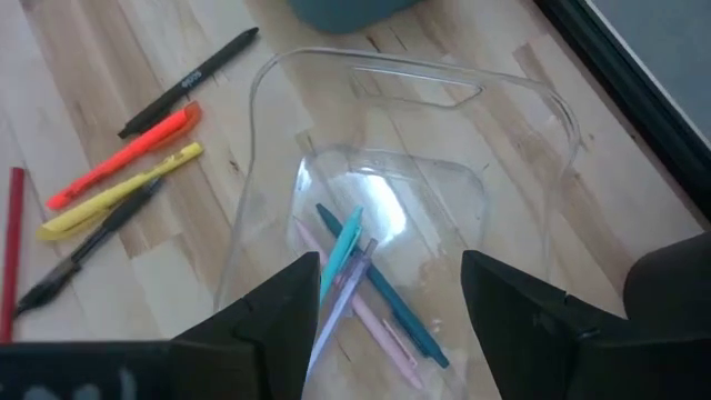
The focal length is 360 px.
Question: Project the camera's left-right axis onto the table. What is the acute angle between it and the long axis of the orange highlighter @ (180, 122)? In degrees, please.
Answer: 39°.

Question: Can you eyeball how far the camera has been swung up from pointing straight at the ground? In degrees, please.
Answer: 13°.

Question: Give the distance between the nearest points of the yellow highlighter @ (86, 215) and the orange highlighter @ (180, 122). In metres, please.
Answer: 0.010 m.

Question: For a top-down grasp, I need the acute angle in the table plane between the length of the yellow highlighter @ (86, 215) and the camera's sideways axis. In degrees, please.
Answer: 32°.

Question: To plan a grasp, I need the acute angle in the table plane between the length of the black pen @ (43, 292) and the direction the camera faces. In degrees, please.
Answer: 40°.

